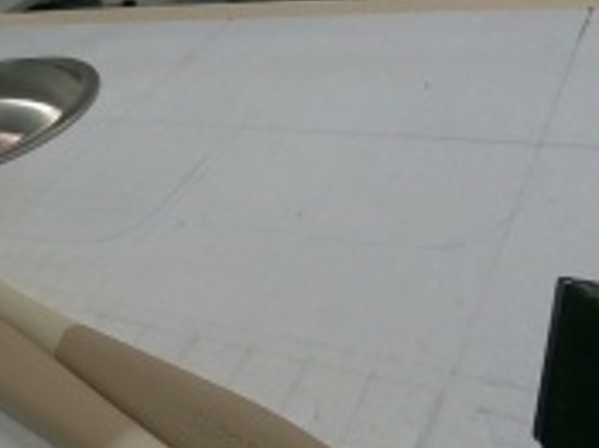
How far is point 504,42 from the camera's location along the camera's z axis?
1.244 feet

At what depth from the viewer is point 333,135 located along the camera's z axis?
1.092 ft

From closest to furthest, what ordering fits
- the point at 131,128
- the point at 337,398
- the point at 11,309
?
the point at 337,398, the point at 11,309, the point at 131,128

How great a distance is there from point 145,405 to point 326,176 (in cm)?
14.2

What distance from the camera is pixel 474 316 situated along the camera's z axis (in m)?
0.231

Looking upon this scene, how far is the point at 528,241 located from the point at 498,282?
22mm

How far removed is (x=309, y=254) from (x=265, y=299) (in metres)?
0.026

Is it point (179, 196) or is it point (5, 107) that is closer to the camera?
point (179, 196)

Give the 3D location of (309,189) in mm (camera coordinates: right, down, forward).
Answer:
(3, -13, 300)

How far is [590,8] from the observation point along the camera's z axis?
1.297 ft

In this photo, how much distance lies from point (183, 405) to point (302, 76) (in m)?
0.231

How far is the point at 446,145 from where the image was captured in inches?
12.28

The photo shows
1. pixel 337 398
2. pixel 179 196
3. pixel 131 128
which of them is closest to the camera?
pixel 337 398

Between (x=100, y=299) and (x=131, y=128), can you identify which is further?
(x=131, y=128)

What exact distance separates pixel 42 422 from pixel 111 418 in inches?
0.96

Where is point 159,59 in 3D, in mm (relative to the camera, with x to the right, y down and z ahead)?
(-83, -96, 437)

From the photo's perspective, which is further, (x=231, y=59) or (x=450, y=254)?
(x=231, y=59)

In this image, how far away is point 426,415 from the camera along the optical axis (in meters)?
0.202

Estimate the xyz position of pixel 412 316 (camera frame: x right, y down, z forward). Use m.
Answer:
(0.033, 0.029, 0.234)

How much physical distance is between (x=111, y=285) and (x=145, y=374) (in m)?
0.073

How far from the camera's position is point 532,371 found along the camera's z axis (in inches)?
8.31

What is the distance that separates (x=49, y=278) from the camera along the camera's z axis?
27.5cm

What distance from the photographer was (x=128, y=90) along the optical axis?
16.05 inches
